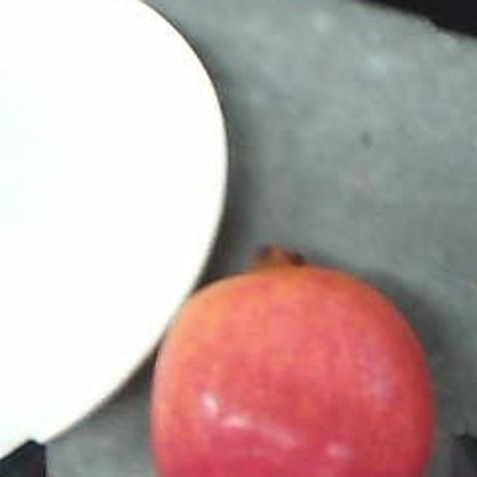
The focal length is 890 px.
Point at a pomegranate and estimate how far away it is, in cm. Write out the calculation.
Location: (292, 405)
Opposite edges: (156, 367), (427, 463)
Span in pixels = √((427 - 156)² + (463 - 367)²) = 288 px
Real span ≈ 7.3 cm
Distance from the camera = focal length · real span / span in pixels = 890 · 7.3 / 288 = 22.6 cm
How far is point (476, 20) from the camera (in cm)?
31.5
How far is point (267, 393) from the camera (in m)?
0.212
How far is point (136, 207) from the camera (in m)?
0.324
